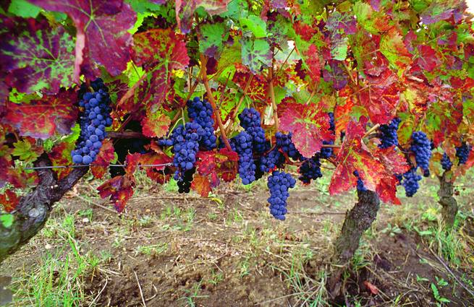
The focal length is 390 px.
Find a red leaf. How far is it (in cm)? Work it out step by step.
Position in the image: (158, 63)
Edge pixels: (151, 104), (164, 29)
Span in pixels = √((164 − 151)² + (104 − 29)²) = 76 px
Real span ≈ 15.0 cm
Depth = focal length × real span / span in pixels = 390 × 15.0 / 76 = 77.0 cm
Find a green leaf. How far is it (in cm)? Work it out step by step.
Position in the image: (255, 54)
Edge pixels: (244, 38), (264, 66)
Span in pixels = √((264 − 244)² + (66 − 38)²) = 34 px
Real span ≈ 7.2 cm
Depth = focal length × real span / span in pixels = 390 × 7.2 / 34 = 82.6 cm
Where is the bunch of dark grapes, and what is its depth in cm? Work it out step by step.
Position in the image: (92, 122)
Edge pixels: (85, 164), (100, 79)
Span in pixels = √((100 − 85)² + (164 − 79)²) = 86 px
Real span ≈ 17.9 cm
Depth = focal length × real span / span in pixels = 390 × 17.9 / 86 = 81.2 cm
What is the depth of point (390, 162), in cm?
107.4
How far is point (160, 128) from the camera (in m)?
0.875
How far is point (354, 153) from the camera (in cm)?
100.1
